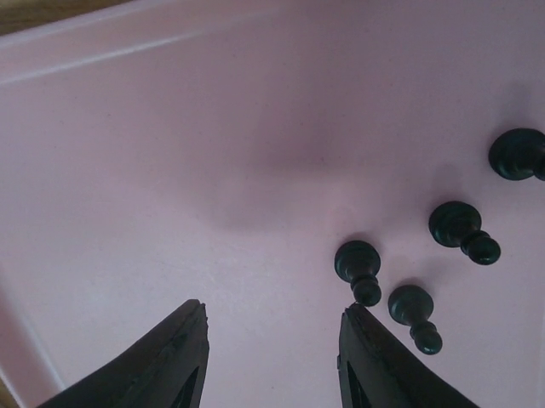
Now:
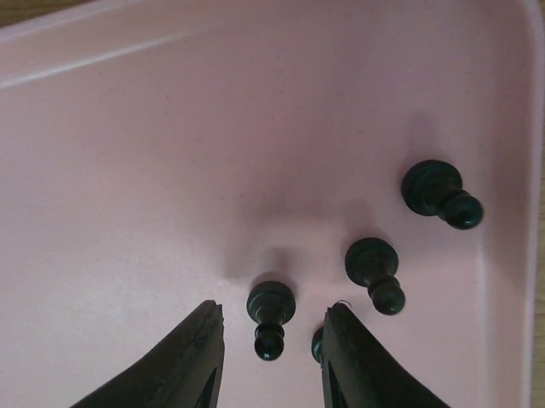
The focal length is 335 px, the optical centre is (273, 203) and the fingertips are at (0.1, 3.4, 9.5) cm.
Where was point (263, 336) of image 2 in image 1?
[362, 284]
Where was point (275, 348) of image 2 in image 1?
[374, 294]
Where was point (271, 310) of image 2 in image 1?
[361, 264]
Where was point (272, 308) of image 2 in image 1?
[361, 263]
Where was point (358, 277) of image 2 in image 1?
[442, 236]
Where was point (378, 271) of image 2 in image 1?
[466, 227]
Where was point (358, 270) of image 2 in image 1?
[446, 228]
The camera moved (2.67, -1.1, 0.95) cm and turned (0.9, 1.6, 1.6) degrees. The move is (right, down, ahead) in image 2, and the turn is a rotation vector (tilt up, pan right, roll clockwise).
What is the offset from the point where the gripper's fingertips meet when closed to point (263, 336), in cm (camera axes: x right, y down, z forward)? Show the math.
In image 1: (362, 284)
Lens distortion: small
Without the rotation = (362, 284) rotated by (-0.9, -1.6, -1.6) degrees = (355, 287)
Disparity in x = 355 - 263 = 92 px
Pixels from centre = 355 - 273 = 82 px
Depth = (focal length * move right - pixels from centre * move ahead) / disparity = (335 * 2.67 - 82 * 0.95) / 92 = (894.45 - 77.9) / 92 = 816.55 / 92 = 8.9 cm
Right of the camera = (x - centre x) * depth / focal length = (263 - 273) * 8.9 / 335 = -0.3 cm
Down from the camera = (y - centre y) * depth / focal length = (336 - 203) * 8.9 / 335 = 3.5 cm
Offset = (right, down, depth) - fingertips = (-0.3, 3.5, 8.9) - (0.1, 3.4, 9.5) = (-0.4, 0.1, -0.6) cm
Between the fingers? yes
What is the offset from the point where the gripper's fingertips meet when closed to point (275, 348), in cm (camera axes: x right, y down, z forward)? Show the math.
In image 1: (374, 294)
Lens distortion: small
Without the rotation = (374, 294) rotated by (-0.9, -1.6, -1.6) degrees = (367, 296)
Disparity in x = 367 - 275 = 92 px
Pixels from centre = 367 - 273 = 94 px
Depth = (focal length * move right - pixels from centre * move ahead) / disparity = (335 * 2.67 - 94 * 0.95) / 92 = (894.45 - 89.3) / 92 = 805.15 / 92 = 8.8 cm
Right of the camera = (x - centre x) * depth / focal length = (275 - 273) * 8.8 / 335 = 0.1 cm
Down from the camera = (y - centre y) * depth / focal length = (348 - 203) * 8.8 / 335 = 3.8 cm
Offset = (right, down, depth) - fingertips = (0.1, 3.8, 8.8) - (0.1, 3.4, 9.5) = (0.0, 0.4, -0.7) cm
Between the fingers? yes
